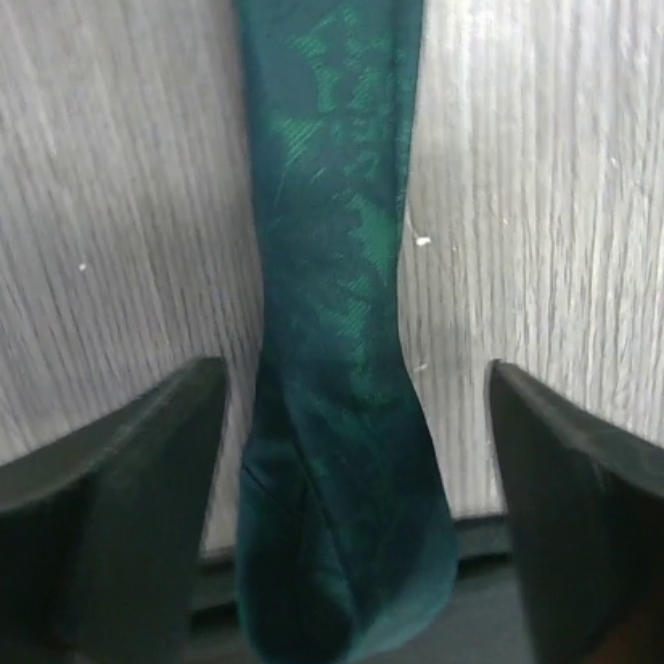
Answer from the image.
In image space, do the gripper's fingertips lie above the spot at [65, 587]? yes
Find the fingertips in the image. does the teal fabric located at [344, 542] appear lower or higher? lower
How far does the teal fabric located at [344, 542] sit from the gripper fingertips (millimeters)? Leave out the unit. 38
